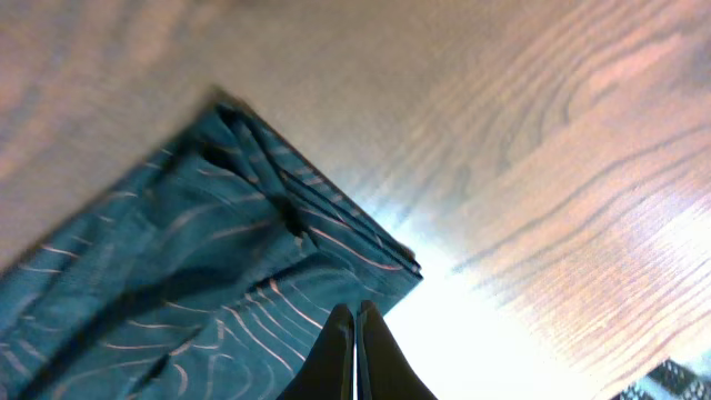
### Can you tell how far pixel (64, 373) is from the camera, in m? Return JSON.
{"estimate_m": 0.228}

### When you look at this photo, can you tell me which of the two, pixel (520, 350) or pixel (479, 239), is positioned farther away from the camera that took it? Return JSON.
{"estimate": "pixel (520, 350)"}

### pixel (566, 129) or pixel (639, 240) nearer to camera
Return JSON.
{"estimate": "pixel (566, 129)"}

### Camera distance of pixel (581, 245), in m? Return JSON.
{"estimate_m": 0.276}

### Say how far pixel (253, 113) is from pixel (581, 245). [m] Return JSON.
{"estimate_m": 0.258}

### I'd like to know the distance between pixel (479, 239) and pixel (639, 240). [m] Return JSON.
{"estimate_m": 0.142}

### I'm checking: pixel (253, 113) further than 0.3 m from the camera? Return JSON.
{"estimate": false}

